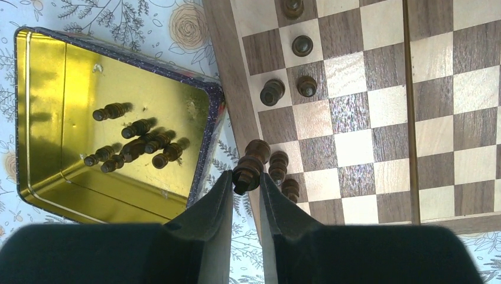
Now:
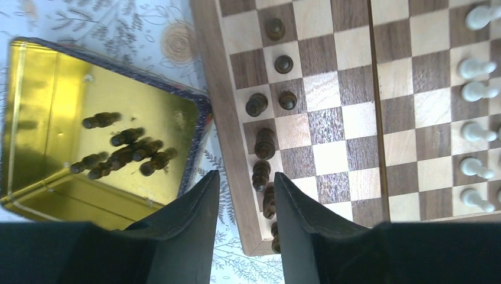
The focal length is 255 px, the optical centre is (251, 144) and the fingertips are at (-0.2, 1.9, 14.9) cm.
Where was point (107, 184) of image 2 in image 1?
[123, 175]
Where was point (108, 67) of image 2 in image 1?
[113, 56]
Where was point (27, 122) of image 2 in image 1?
[41, 114]
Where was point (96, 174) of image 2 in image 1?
[109, 167]
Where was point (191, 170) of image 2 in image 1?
[204, 163]
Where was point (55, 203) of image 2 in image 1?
[74, 195]
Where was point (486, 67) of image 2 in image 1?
out of view
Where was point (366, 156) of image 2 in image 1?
[394, 146]
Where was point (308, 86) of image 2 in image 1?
[330, 69]
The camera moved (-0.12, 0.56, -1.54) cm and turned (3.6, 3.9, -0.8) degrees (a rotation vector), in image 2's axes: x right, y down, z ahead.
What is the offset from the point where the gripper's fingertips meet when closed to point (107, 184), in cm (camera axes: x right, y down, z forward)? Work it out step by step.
Same point in image 1: (123, 175)
Lens distortion: small
Without the rotation = (123, 175) rotated by (-3.6, -3.9, 0.8) degrees = (99, 191)
Disparity in x = 99 - 107 = -8 px, too small to triangulate
Depth: about 28.9 cm
Right of the camera: about -16.6 cm
Down from the camera: about 4.6 cm
From the fingertips = (right, down, depth) - fingertips = (-16.6, 4.6, 28.9) - (-0.2, 1.9, 14.9) = (-16.4, 2.7, 14.0) cm
Between the fingers? no
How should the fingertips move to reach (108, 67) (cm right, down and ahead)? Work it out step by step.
Same point in image 1: (113, 56)
Lens distortion: small
Without the rotation = (113, 56) rotated by (-3.6, -3.9, 0.8) degrees = (94, 68)
Disparity in x = 94 - 108 = -14 px
Pixels from centre = 94 - 251 = -157 px
Depth = (focal length * move right - pixels from centre * move ahead) / disparity = (255 * (-0.12) - (-157) * (-1.54)) / (-14) = (-30.6 - 241.78) / (-14) = -272.38 / (-14) = 19.5 cm
Right of the camera: about -11.1 cm
Down from the camera: about -6.0 cm
From the fingertips = (right, down, depth) - fingertips = (-11.1, -6.0, 19.5) - (-0.2, 1.9, 14.9) = (-10.9, -7.9, 4.6) cm
Between the fingers? no
